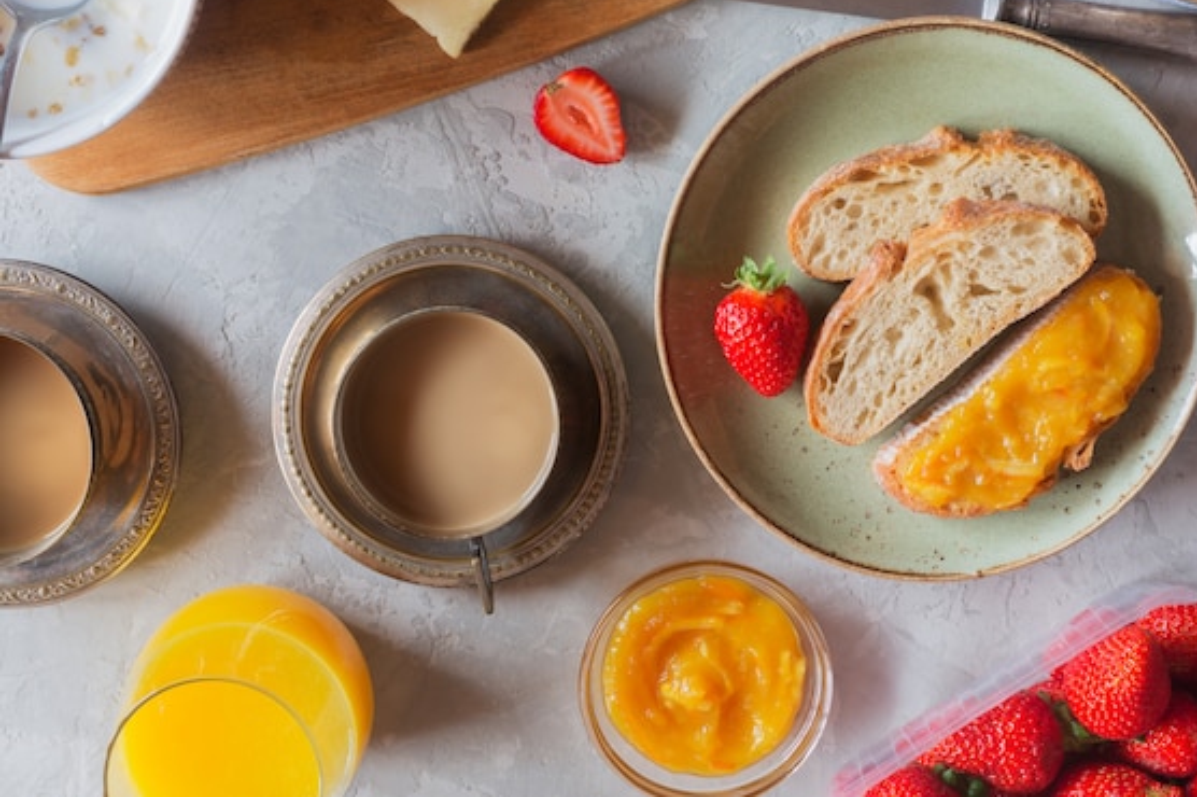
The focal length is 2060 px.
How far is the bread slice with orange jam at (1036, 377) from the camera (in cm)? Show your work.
Opposite edges: (905, 507), (1158, 295)
Actual size ≈ 12.8 cm
Size in pixels = √((1158 − 905)² + (507 − 295)²) = 330 px
Distance = focal length × actual size / size in pixels = 2060 × 12.8 / 330 = 79.9 cm
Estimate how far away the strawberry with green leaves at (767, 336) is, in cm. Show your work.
Opposite edges: (767, 259), (767, 397)
Actual size ≈ 5.4 cm
Size in pixels = 397 − 259 = 138 px
Distance = focal length × actual size / size in pixels = 2060 × 5.4 / 138 = 80.6 cm
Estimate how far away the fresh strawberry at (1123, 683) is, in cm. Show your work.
Opposite edges: (1070, 712), (1165, 659)
Actual size ≈ 4.3 cm
Size in pixels = √((1165 − 1070)² + (712 − 659)²) = 109 px
Distance = focal length × actual size / size in pixels = 2060 × 4.3 / 109 = 81.3 cm
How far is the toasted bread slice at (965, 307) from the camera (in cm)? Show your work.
Opposite edges: (810, 426), (1073, 219)
Actual size ≈ 13.1 cm
Size in pixels = √((1073 − 810)² + (426 − 219)²) = 335 px
Distance = focal length × actual size / size in pixels = 2060 × 13.1 / 335 = 80.6 cm
